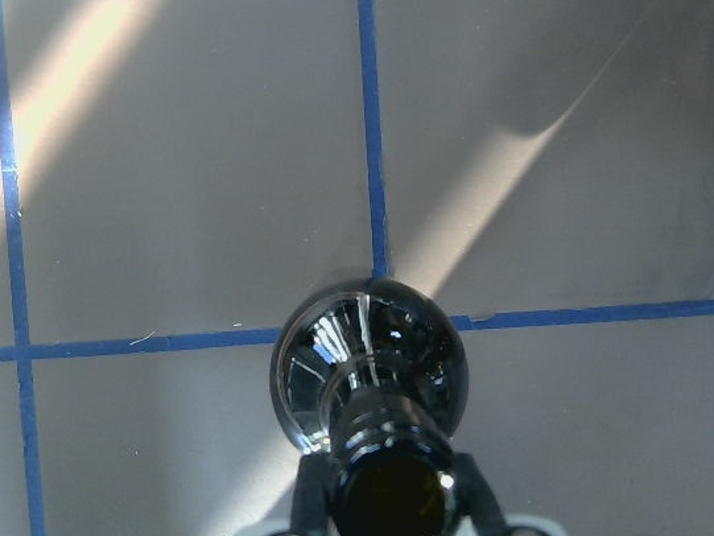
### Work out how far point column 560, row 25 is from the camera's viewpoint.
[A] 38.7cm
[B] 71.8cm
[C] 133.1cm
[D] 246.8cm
A

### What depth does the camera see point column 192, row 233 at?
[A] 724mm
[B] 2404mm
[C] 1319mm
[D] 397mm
D

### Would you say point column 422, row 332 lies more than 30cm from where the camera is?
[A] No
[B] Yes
A

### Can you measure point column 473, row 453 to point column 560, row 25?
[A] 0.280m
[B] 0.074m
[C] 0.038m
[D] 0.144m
A

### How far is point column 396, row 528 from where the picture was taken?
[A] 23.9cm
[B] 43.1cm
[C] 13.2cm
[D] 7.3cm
C

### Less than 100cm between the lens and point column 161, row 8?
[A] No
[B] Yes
B

